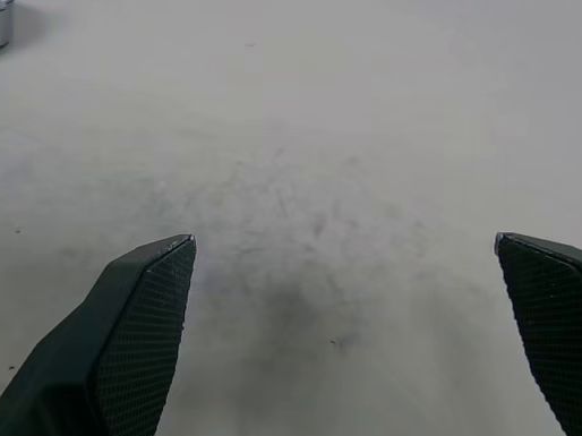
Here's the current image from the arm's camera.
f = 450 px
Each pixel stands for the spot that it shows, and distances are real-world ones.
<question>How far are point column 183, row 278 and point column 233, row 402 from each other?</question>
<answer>4.4 cm</answer>
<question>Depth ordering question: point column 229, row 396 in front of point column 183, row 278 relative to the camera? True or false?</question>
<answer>false</answer>
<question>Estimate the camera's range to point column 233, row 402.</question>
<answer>12.2 cm</answer>
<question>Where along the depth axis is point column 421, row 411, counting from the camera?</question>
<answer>12.5 cm</answer>
